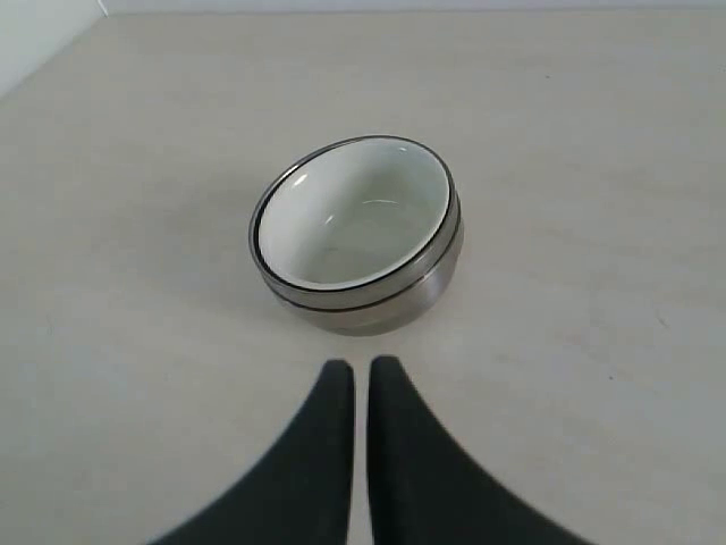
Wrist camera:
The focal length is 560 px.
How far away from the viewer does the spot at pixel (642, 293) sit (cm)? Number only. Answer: 35.7
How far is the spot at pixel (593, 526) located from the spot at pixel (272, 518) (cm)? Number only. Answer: 27.5
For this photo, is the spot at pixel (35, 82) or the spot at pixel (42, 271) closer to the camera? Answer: spot at pixel (42, 271)
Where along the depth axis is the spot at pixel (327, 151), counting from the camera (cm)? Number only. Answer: 40.0
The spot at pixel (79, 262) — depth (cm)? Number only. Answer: 53.3
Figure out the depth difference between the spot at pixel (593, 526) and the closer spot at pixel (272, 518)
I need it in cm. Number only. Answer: 21.9
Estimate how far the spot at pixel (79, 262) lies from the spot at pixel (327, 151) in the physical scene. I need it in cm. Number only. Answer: 28.8
